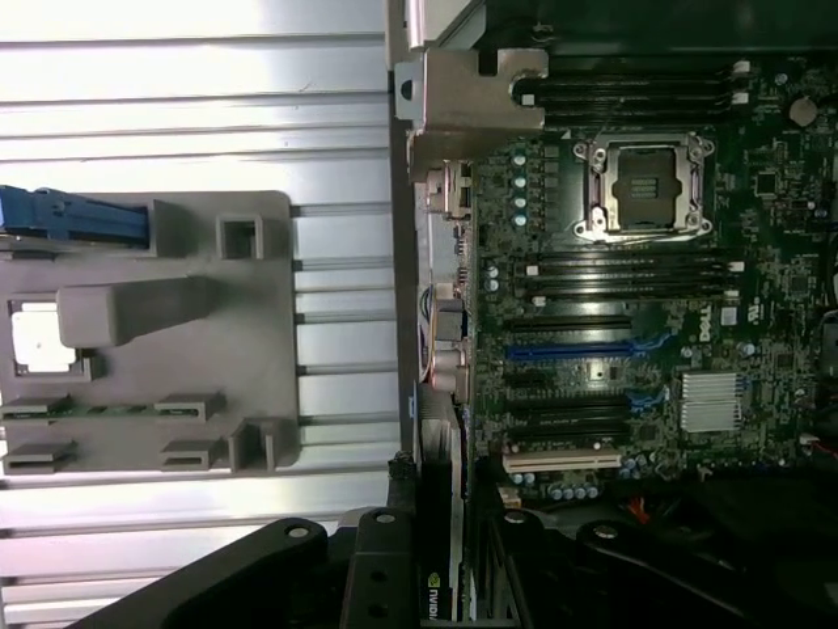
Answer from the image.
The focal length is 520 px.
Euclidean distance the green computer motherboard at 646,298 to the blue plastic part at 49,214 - 368 millimetres
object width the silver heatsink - 46 millimetres
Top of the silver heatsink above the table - 24 millimetres
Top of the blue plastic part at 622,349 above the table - 32 millimetres
